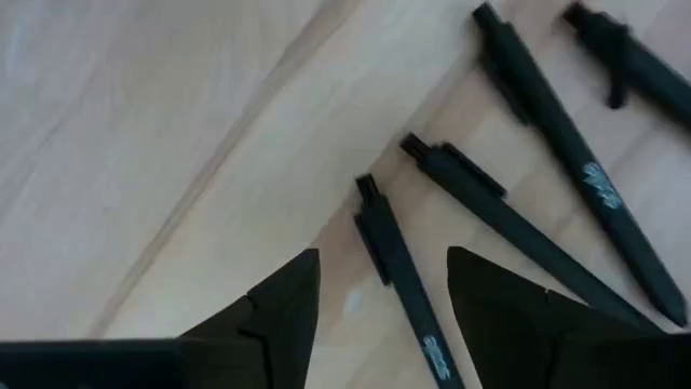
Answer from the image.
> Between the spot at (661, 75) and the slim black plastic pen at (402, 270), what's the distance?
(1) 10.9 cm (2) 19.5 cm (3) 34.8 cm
(1)
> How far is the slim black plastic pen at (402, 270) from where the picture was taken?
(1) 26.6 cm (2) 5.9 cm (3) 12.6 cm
(3)
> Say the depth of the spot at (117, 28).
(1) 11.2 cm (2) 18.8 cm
(1)
